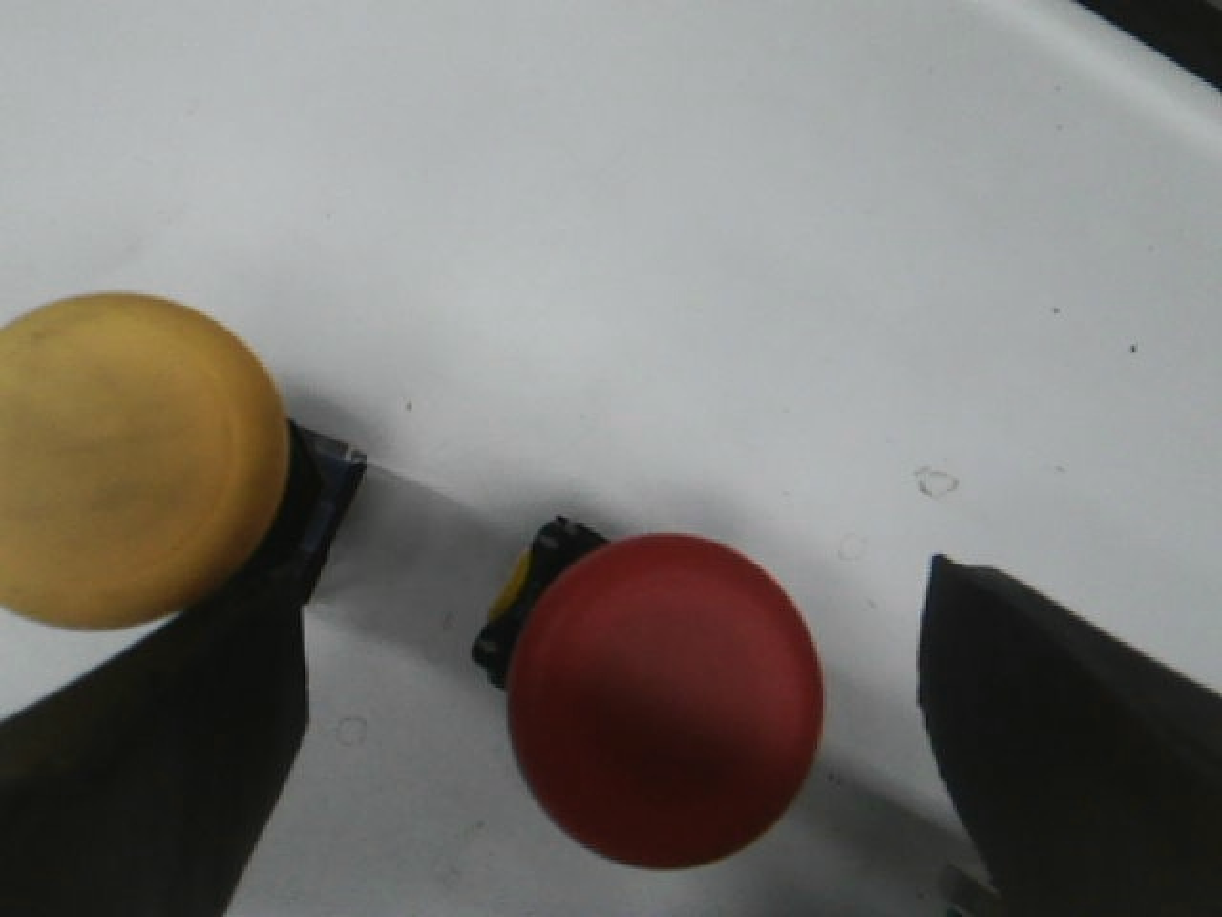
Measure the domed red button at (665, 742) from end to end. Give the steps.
Real size ≈ 3.8 cm
Endpoints: (665, 535), (665, 866)
Apparent size = 866 - 535 = 331 px
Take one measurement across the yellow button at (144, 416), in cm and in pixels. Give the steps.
Real size ≈ 3.8 cm
Endpoints: (144, 297), (144, 619)
Apparent size = 619 - 297 = 322 px
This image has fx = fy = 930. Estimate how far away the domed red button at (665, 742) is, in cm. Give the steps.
Depth = focal length × real size / apparent size = 930 × 3.8 / 331 = 10.7 cm
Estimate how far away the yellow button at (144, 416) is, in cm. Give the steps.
Depth = focal length × real size / apparent size = 930 × 3.8 / 322 = 11.0 cm
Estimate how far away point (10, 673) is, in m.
0.170
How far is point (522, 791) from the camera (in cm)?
18.1
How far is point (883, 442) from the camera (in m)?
0.201
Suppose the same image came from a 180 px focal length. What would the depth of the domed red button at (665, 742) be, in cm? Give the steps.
Depth = focal length × real size / apparent size = 180 × 3.8 / 331 = 2.1 cm
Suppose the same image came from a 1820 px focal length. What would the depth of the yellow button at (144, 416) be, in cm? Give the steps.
Depth = focal length × real size / apparent size = 1820 × 3.8 / 322 = 21.5 cm
